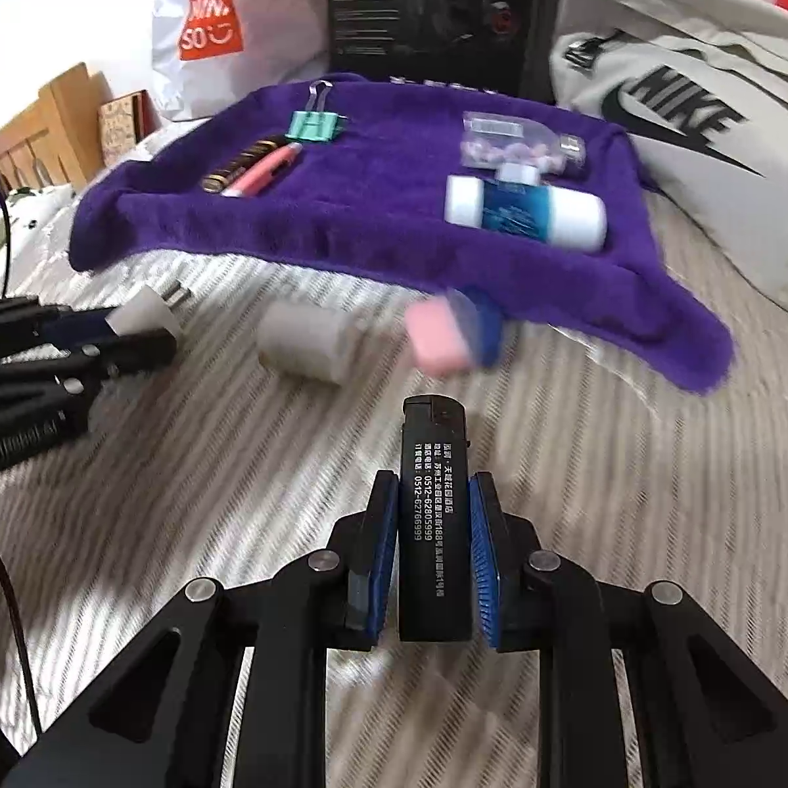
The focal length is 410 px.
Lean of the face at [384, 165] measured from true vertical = 89°
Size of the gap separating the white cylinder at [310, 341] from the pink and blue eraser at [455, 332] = 1.9 cm
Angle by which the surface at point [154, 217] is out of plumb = 8°
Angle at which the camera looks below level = 58°
